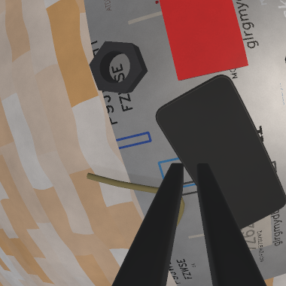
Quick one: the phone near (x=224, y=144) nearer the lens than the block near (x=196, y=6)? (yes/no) No
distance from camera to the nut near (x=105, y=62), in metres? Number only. 0.164
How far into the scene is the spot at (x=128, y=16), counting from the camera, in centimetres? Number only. 16.0
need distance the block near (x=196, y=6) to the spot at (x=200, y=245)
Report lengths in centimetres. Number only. 22.4
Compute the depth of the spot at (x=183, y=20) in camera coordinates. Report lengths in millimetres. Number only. 122
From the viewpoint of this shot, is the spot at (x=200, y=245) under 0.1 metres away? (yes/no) No
